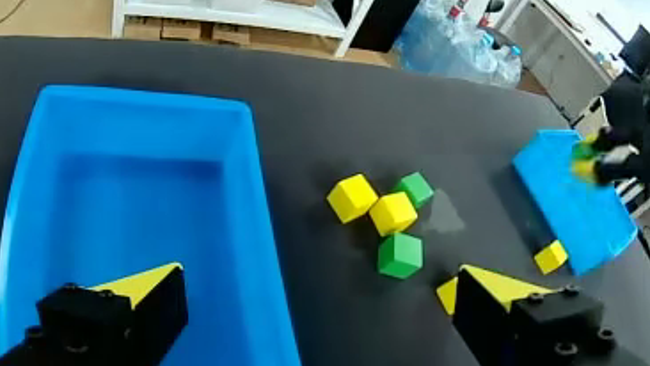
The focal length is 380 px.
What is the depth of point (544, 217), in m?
0.48
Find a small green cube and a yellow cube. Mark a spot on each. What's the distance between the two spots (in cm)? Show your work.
Small green cube: pixel (402, 251), depth ~ 31.3 cm
Yellow cube: pixel (350, 198), depth ~ 33.3 cm
Difference in the image plane ~ 6.4 cm
Depth difference = 33.3 - 31.3 = 2.0 cm
Straight-line distance = sqrt(difference in the image plane**2 + depth difference**2) = sqrt(6.4**2 + 2.0**2) = 6.7 cm
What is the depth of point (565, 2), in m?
2.57
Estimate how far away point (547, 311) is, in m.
0.06
